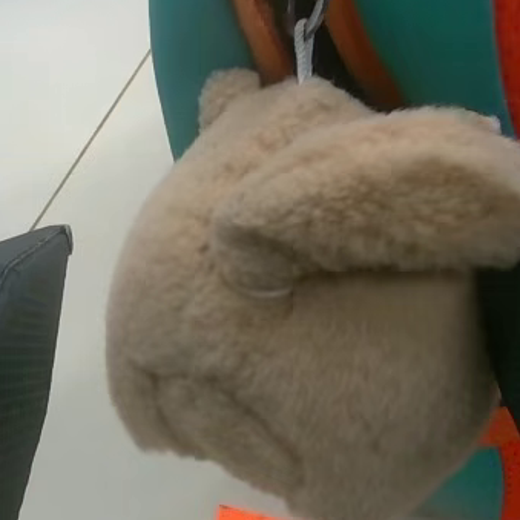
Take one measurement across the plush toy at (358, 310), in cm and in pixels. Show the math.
Real size ~ 5.3 cm
Edges: (126, 242), (485, 348)
Apparent size = sqrt((485 - 126)**2 + (348 - 242)**2) = 374 px
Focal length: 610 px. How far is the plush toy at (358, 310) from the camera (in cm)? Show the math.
Depth = focal length * real size / apparent size = 610 * 5.3 / 374 = 8.6 cm
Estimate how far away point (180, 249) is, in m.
0.084
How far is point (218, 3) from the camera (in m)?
0.115
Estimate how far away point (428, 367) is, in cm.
8.2
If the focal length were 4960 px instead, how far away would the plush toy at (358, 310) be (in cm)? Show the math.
Depth = focal length * real size / apparent size = 4960 * 5.3 / 374 = 70.3 cm
